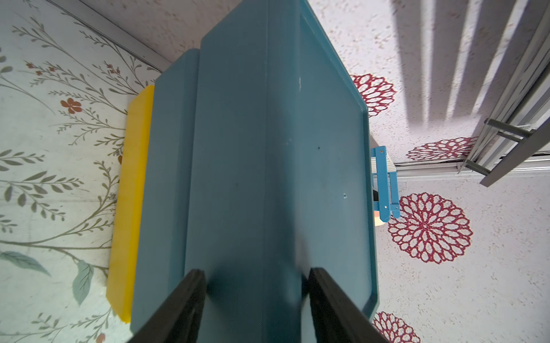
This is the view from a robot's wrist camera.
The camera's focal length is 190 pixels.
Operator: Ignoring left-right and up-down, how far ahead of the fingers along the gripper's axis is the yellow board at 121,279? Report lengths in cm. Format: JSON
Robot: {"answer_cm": 4.8}
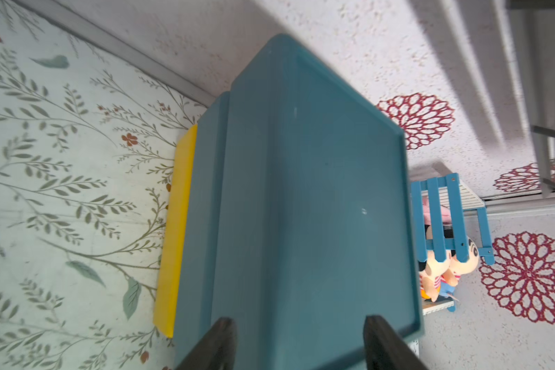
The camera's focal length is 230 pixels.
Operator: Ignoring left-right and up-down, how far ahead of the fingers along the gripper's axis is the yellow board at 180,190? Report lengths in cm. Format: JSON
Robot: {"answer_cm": 16.1}
